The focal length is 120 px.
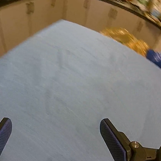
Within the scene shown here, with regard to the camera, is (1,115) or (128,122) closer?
(1,115)

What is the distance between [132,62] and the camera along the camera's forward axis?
0.496 m

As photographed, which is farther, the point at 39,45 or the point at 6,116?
the point at 39,45

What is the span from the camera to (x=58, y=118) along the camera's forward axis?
268 mm

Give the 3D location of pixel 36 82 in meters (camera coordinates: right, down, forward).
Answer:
(-0.121, 0.005, 0.317)

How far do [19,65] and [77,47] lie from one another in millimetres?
234

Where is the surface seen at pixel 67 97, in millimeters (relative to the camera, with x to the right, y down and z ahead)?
(-35, 45, 310)

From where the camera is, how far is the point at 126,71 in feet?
1.464

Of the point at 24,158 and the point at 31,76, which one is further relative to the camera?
the point at 31,76

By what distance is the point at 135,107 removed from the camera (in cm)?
34.8

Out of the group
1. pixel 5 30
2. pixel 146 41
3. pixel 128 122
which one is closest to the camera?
pixel 128 122

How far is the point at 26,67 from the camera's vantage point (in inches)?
13.44

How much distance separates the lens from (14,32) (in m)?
0.994

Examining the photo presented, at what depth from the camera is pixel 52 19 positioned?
1461 mm

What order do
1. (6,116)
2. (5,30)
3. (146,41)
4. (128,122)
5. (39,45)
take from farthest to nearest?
(146,41), (5,30), (39,45), (128,122), (6,116)

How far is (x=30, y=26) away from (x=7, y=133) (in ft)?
4.490

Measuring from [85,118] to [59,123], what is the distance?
0.066 metres

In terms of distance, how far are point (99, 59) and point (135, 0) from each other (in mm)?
1821

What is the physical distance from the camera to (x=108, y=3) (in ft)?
4.338

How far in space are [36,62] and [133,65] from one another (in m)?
0.395

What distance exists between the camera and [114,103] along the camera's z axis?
13.23 inches

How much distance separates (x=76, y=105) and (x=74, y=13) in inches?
67.21

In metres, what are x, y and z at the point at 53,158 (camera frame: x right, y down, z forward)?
(-0.049, 0.165, 0.209)
